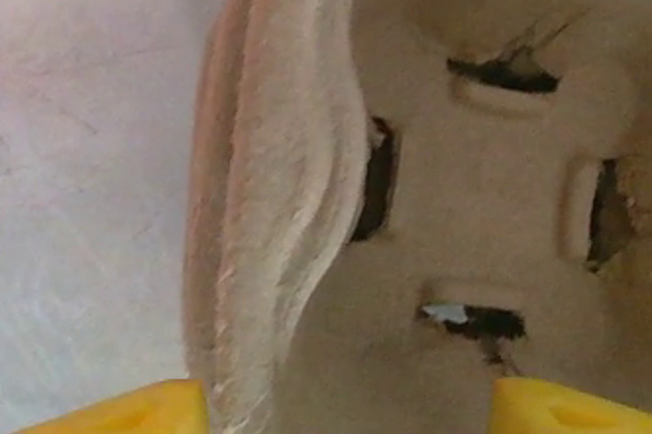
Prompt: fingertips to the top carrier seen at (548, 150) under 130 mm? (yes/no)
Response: yes

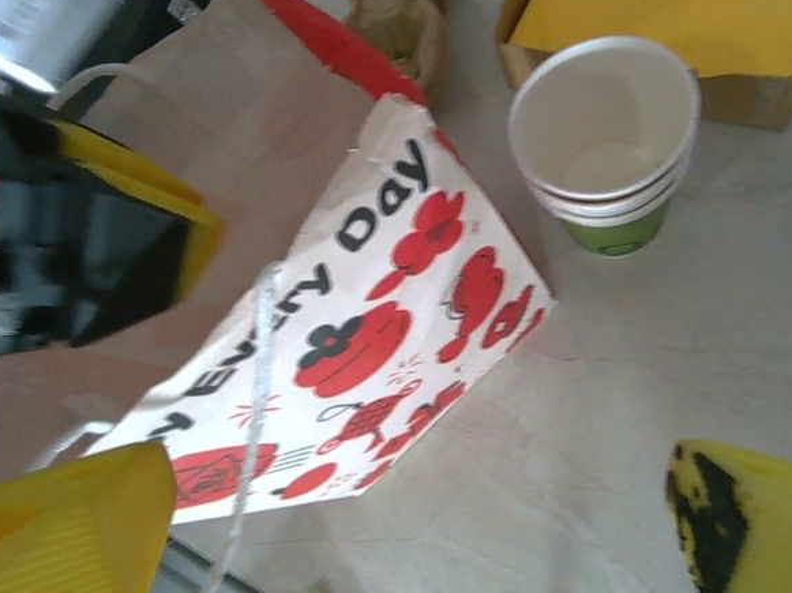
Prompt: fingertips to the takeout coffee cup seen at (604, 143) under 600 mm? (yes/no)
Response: yes

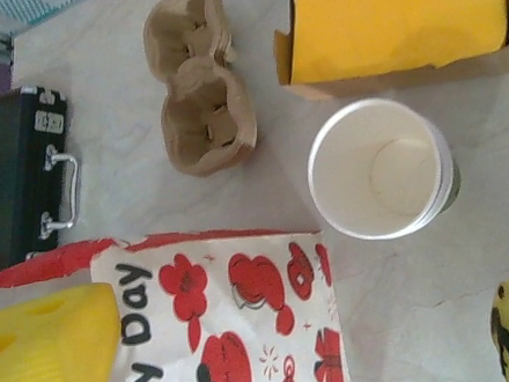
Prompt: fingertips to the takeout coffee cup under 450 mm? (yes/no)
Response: yes

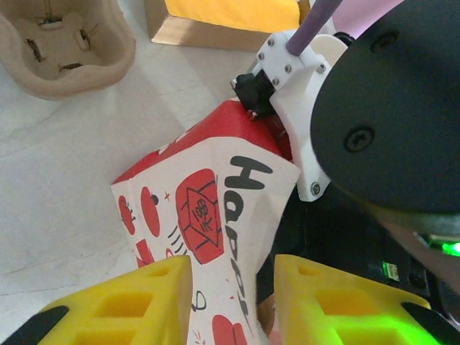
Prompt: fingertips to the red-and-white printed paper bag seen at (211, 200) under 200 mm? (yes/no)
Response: yes

